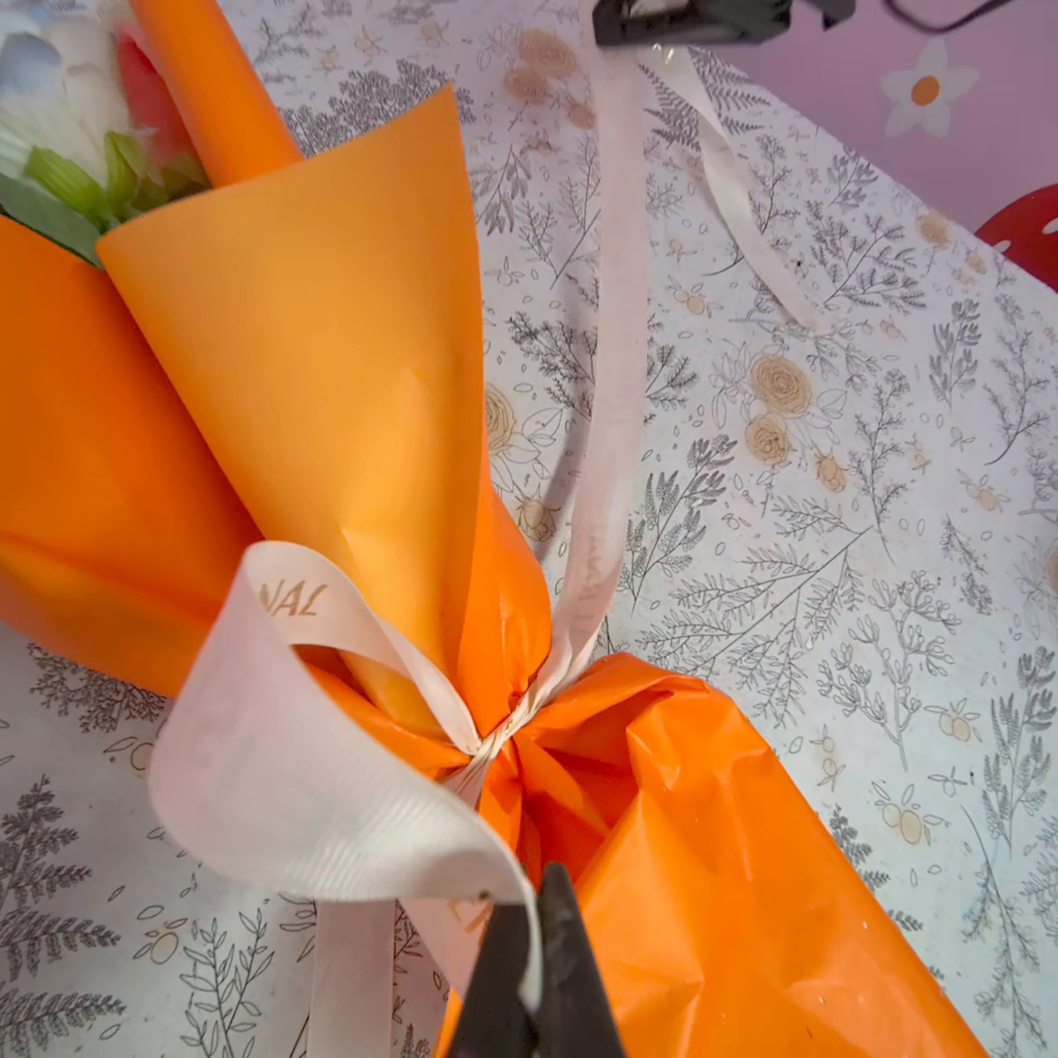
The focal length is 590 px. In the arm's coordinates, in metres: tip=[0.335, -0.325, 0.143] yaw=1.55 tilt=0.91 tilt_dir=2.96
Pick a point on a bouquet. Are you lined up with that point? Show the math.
Bouquet: pixel (583, 769)
Spot straight below the gripper: (457, 869)
Error right in the image ~ 0.033 m
Error up in the image ~ 0.027 m
Image right, in the arm's axes = (cos(yaw), sin(yaw)) = (cos(1.55), sin(1.55)) = (0.021, 1.000)
Image up, in the arm's axes = (-sin(yaw), cos(yaw)) = (-1.000, 0.021)
Move = error right * image right + error up * image up = 0.033 * (0.021, 1.000) + 0.027 * (-1.000, 0.021) = (-0.026, 0.034) m
New position = tip + move = (0.335, -0.325) + (-0.026, 0.034) = (0.309, -0.291) m
Length of the move = sqrt((-0.026)**2 + 0.034**2) = 0.043 m
Lined up (within 0.02 m)? 0.043 >= 0.02, so no
